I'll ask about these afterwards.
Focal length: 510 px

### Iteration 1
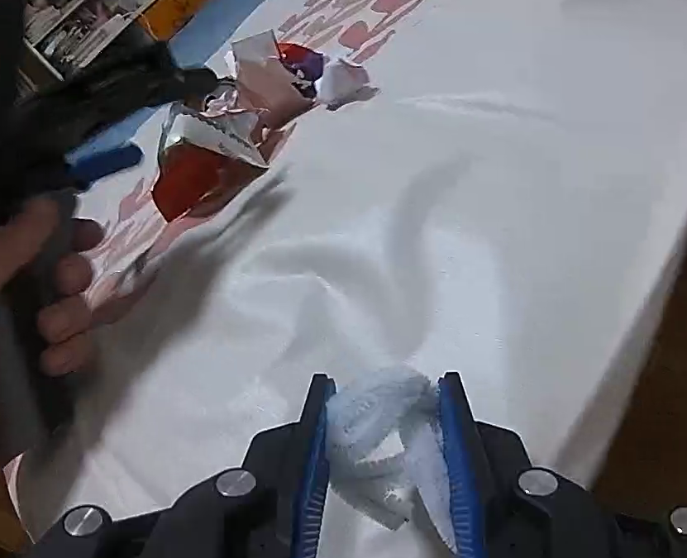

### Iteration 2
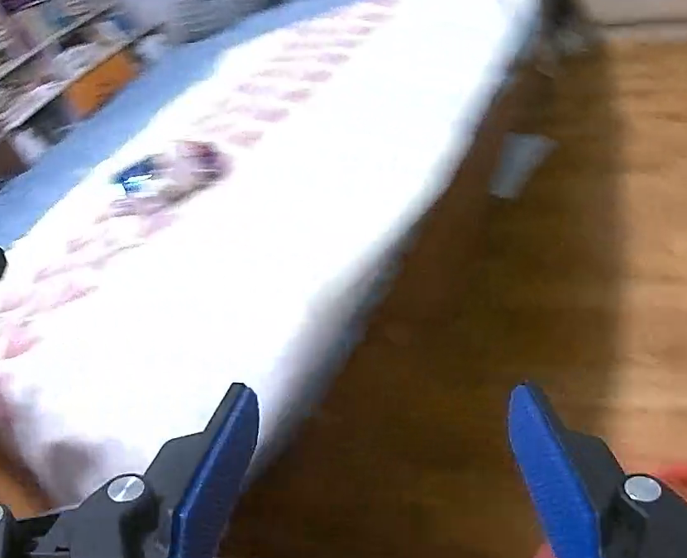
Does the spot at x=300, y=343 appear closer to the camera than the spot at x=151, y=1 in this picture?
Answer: yes
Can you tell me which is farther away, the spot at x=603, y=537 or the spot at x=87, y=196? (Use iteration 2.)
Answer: the spot at x=87, y=196
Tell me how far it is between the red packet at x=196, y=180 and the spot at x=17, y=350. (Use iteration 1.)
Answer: around 19 centimetres
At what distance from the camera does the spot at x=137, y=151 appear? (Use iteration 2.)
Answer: around 104 centimetres
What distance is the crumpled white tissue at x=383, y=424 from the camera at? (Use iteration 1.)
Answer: around 12 centimetres
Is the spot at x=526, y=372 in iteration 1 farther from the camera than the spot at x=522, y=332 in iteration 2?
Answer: no
